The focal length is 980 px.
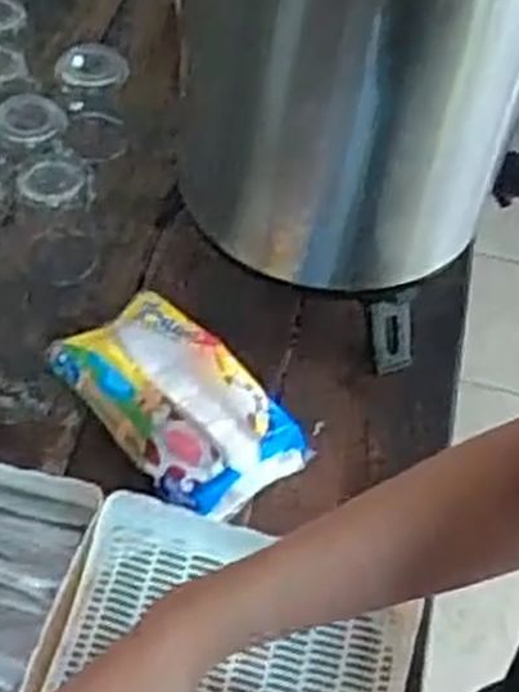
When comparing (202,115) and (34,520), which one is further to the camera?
(202,115)

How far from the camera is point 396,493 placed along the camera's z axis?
0.47 metres

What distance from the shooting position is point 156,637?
44.0 centimetres

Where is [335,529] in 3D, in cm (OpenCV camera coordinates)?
(3.6, 8.6, 46.7)

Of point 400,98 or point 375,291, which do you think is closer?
point 400,98

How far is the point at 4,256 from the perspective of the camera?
807 millimetres

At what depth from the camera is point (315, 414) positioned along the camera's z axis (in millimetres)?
746

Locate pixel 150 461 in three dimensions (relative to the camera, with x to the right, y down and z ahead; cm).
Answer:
(-7.6, 8.0, 68.5)

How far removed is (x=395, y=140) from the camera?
61.4 centimetres

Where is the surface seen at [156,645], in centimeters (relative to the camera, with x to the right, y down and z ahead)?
(-4.6, 13.1, 43.8)

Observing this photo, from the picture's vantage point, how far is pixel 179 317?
0.74 meters

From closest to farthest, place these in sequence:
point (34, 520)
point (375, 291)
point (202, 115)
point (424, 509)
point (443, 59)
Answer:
point (424, 509) → point (443, 59) → point (34, 520) → point (375, 291) → point (202, 115)

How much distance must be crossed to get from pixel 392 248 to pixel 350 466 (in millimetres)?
169

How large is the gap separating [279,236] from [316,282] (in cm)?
4.4

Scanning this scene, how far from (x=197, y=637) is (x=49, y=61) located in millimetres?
667

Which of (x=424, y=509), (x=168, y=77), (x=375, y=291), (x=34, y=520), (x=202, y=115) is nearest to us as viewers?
(x=424, y=509)

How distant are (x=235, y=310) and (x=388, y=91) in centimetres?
32.5

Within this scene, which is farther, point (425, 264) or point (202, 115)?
point (202, 115)

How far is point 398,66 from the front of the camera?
564 mm

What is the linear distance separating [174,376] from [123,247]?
0.577 ft

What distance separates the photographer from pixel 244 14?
0.68 meters

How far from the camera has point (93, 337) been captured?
72.6 centimetres

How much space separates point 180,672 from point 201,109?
1.664 feet
